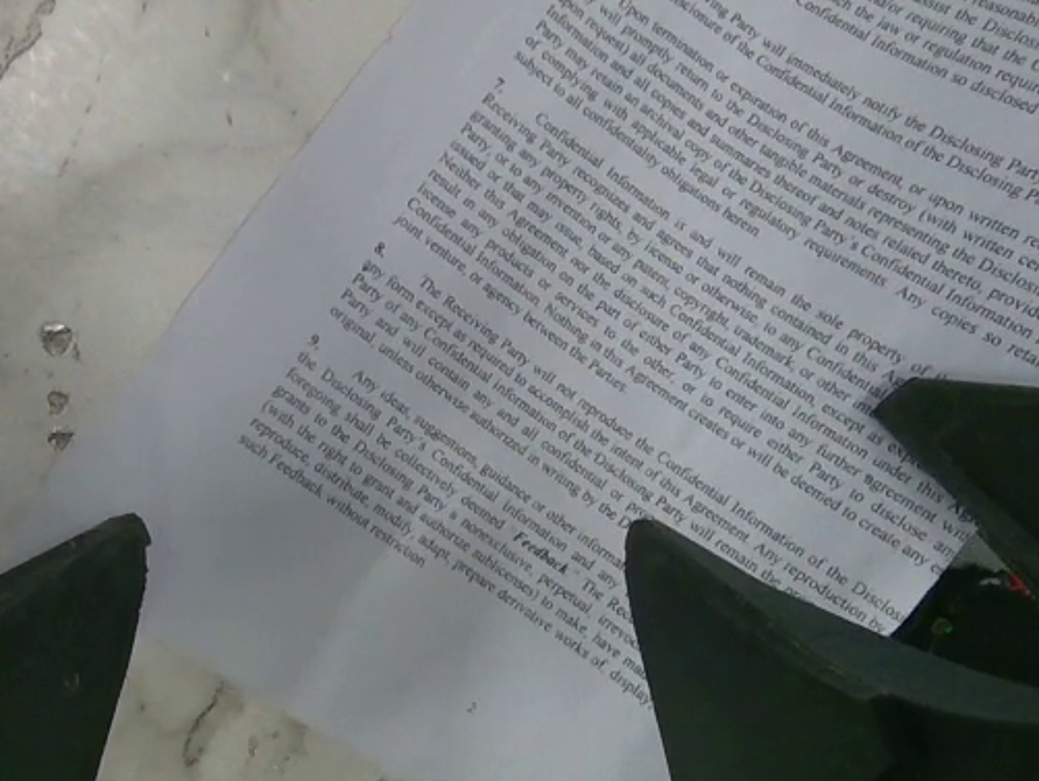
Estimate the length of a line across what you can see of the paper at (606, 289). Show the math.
Actual span ~ 17.0 cm
Edges: (350, 91), (951, 556)
Span in pixels = sqrt((951 - 350)**2 + (556 - 91)**2) = 760 px
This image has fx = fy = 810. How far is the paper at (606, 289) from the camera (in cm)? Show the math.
Distance from the camera = focal length * actual span / span in pixels = 810 * 17.0 / 760 = 18.1 cm
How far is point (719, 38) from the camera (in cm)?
18.9
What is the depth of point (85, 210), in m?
0.15
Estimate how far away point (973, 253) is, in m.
0.18
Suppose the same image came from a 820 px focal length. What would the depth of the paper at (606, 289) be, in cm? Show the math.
Distance from the camera = focal length * actual span / span in pixels = 820 * 17.0 / 760 = 18.3 cm
